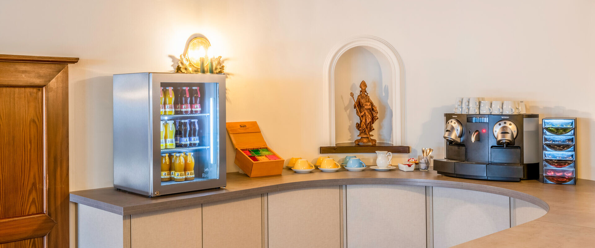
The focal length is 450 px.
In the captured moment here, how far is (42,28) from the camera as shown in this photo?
270cm

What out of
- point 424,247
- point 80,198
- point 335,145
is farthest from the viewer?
point 335,145

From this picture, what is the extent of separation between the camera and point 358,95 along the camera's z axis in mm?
3930

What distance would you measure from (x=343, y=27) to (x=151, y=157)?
6.58ft

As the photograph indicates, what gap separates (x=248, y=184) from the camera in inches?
119

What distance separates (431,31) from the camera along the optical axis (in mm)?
3678

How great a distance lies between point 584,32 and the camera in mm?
3031

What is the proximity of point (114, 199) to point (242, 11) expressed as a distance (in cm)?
179

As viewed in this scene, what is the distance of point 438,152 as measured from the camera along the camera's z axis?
12.1ft

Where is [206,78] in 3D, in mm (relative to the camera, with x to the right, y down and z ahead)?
(-578, -287, 2824)

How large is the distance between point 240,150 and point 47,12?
61.3 inches

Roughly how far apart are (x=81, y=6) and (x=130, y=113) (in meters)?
0.76

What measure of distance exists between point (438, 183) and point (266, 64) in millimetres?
1628

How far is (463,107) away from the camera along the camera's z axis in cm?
323

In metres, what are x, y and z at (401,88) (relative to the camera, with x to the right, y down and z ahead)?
(0.88, -0.30, 3.78)

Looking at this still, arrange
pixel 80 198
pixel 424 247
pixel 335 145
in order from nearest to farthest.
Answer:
pixel 80 198
pixel 424 247
pixel 335 145

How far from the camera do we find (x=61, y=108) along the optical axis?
9.05 ft

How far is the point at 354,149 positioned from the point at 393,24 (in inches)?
43.4

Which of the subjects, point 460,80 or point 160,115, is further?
point 460,80

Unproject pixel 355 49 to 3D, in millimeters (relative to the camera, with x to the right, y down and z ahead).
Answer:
(523, -674, 4035)

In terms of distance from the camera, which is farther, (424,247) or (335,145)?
(335,145)

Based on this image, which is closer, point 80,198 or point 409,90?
point 80,198

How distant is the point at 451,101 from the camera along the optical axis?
3623 mm
